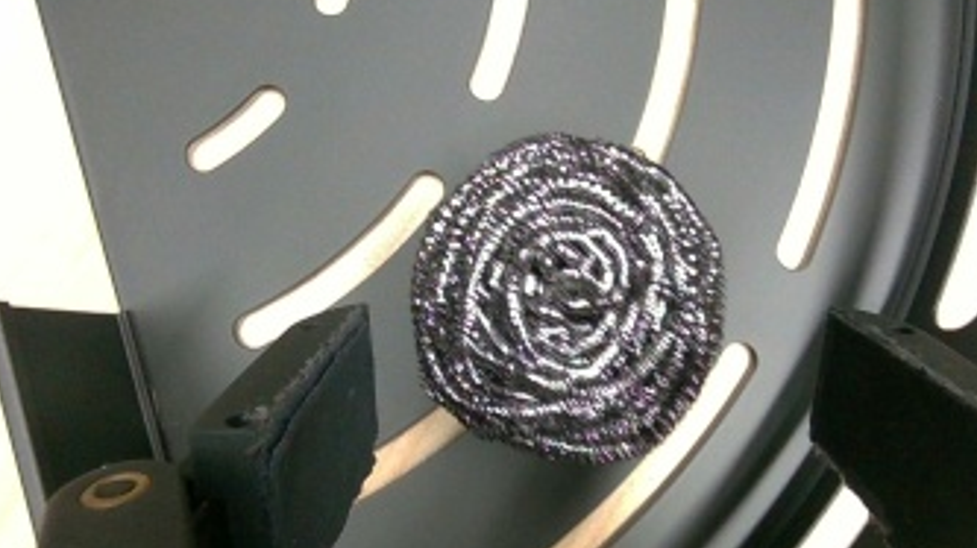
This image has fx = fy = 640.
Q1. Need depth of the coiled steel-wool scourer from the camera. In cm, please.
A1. 10.4 cm

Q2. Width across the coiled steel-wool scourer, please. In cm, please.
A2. 5.3 cm

